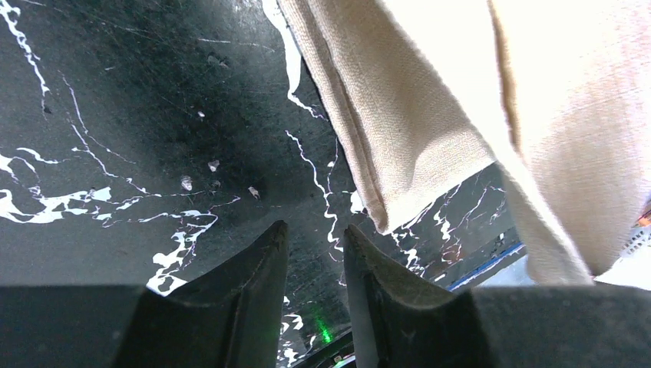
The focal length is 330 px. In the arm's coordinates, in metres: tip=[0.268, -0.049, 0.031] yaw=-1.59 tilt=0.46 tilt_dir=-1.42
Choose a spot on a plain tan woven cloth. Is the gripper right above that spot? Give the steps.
Plain tan woven cloth: at (464, 42)
Spot straight below the gripper: (298, 200)
Error right in the picture ≈ 0.068 m
Error up in the picture ≈ 0.068 m
Picture right, in the arm's axes = (cos(yaw), sin(yaw)) = (cos(-1.59), sin(-1.59)) = (-0.019, -1.000)
Picture up, in the arm's axes = (-sin(yaw), cos(yaw)) = (1.000, -0.019)
Move = error right · picture right + error up · picture up = 0.068 · (-0.019, -1.000) + 0.068 · (1.000, -0.019) = (0.067, -0.069) m
New position = tip + move = (0.268, -0.049) + (0.067, -0.069) = (0.335, -0.118) m
Length of the move = √(0.067² + (-0.069)²) = 0.096 m
Lined up (within 0.02 m)? 0.096 ≥ 0.02, so no
